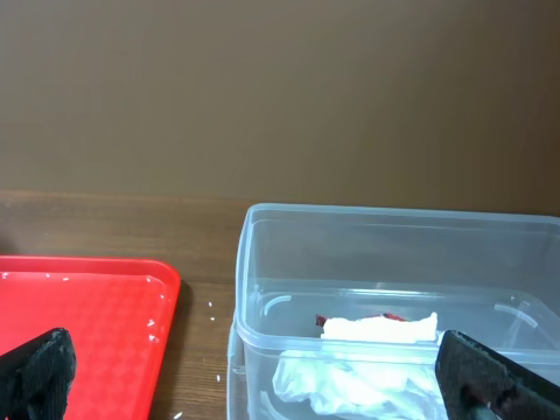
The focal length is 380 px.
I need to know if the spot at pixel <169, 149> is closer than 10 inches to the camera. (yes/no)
no
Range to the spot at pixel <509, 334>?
about 15.0 inches
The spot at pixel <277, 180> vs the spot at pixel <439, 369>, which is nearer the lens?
the spot at pixel <439, 369>
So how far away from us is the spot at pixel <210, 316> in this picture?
about 14.6 inches
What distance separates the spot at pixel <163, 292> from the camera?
about 15.5 inches
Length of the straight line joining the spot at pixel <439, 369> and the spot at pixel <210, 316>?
about 11.9 inches
